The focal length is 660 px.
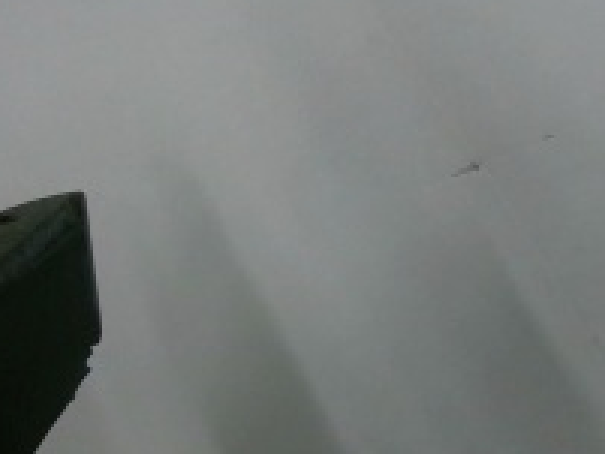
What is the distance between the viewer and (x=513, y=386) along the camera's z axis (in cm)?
12.6

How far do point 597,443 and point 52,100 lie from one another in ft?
0.43

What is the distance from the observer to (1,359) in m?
0.07

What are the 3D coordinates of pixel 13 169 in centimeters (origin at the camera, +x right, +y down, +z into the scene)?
(-6.0, -1.2, 14.0)

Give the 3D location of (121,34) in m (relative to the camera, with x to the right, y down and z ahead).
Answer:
(-0.040, -0.043, 0.147)

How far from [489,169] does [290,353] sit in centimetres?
5.6

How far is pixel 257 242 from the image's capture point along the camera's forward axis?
0.444ft

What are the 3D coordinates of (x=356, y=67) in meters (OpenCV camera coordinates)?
(0.012, -0.035, 0.143)

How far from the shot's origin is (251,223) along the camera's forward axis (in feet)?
0.45

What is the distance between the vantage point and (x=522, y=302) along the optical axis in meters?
0.13

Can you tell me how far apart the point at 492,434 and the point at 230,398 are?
0.05m

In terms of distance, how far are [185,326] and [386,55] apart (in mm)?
72

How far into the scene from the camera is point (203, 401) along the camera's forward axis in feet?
0.42

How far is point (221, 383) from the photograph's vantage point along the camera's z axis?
12.8cm

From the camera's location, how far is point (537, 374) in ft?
0.42

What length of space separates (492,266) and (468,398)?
0.03 m

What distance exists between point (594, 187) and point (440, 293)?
4.1cm

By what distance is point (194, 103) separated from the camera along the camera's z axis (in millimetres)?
143

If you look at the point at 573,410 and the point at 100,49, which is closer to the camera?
the point at 573,410
